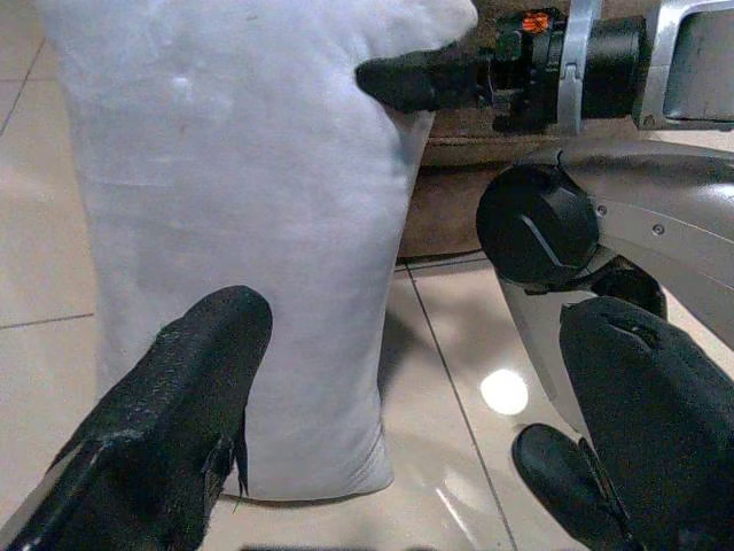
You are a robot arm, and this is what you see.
Q: What's the distance between point (442,57) and the pillow located at (231,172) (centimetres)?
A: Straight-line distance, point (442,57) to the pillow located at (231,172): 13.6 centimeters.
Q: Quick one: depth of the pillow located at (231,172) (centimetres)?
A: The pillow located at (231,172) lies at roughly 27.5 centimeters from the camera.
Q: Is point (442,57) nearer the camera than point (280,392) is? Yes or no?
A: yes
Q: Depth estimate for point (270,171), please. Report lengths in centimetres.
A: Point (270,171) lies at roughly 27.8 centimeters from the camera.
Q: Is the camera more than 20 centimeters away from point (319,136)? Yes or no?
A: yes
Q: depth from camera for point (424,285)
Report lengths in centimetres.
A: Point (424,285) has a depth from the camera of 71.3 centimeters.
Q: the depth at point (632,114) (centimetres)?
A: The depth at point (632,114) is 23.7 centimeters.
Q: What depth does the camera see point (397,150) at (centimetres)?
A: Point (397,150) is at a depth of 29.6 centimeters.
